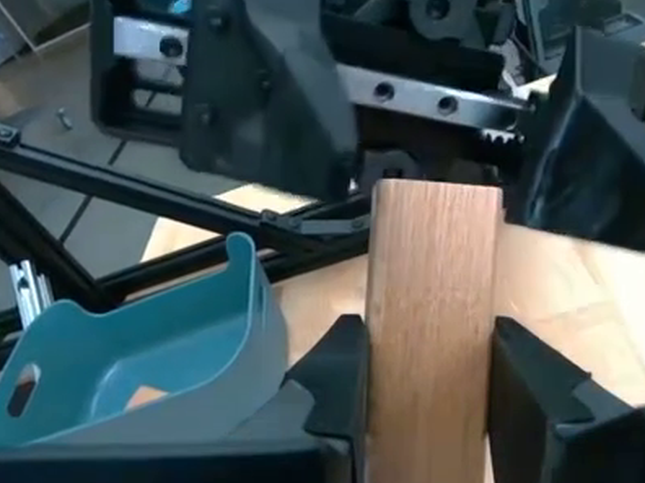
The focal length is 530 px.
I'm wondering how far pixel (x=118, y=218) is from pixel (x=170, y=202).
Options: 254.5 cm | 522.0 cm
254.5 cm

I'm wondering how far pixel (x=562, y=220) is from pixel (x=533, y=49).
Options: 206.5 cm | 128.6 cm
206.5 cm

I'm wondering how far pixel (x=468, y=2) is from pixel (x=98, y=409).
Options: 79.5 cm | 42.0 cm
42.0 cm

